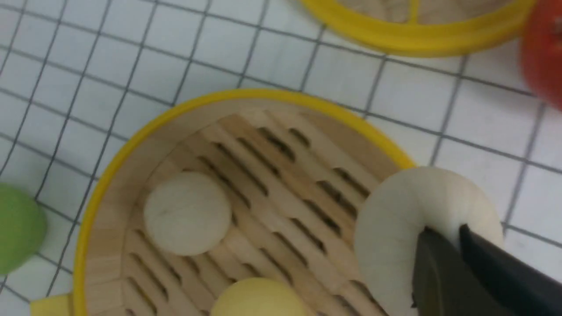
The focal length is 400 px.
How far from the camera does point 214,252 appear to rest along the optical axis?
250mm

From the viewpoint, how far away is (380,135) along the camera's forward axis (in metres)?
0.19

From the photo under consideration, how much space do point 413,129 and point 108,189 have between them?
0.19m

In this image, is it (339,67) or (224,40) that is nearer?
(339,67)

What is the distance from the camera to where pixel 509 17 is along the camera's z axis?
22.4 centimetres

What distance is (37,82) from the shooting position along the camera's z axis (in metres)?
0.35

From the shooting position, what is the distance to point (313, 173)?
0.24 meters

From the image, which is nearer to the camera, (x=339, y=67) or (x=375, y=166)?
(x=375, y=166)

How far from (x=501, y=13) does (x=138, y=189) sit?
9.68 inches

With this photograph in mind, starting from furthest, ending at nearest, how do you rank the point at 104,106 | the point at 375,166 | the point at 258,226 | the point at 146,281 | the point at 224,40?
the point at 104,106 > the point at 224,40 > the point at 146,281 > the point at 258,226 > the point at 375,166

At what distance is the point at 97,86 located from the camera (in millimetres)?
331

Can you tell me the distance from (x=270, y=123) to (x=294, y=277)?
9.4cm

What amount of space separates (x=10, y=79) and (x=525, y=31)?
40.7 centimetres

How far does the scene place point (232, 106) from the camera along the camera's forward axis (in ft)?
0.78

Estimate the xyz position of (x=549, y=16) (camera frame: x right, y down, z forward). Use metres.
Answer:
(0.118, -0.068, 0.181)

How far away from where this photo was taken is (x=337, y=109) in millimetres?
202

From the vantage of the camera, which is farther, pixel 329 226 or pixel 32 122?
pixel 32 122

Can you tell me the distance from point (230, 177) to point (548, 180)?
185 millimetres

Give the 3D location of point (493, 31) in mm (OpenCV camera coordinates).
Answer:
(116, -76, 227)

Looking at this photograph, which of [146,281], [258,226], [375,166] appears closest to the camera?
[375,166]

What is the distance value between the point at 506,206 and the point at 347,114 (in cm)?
11.1

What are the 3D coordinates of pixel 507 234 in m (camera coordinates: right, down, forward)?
(0.124, 0.039, 0.227)

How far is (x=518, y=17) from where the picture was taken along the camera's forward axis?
223 mm
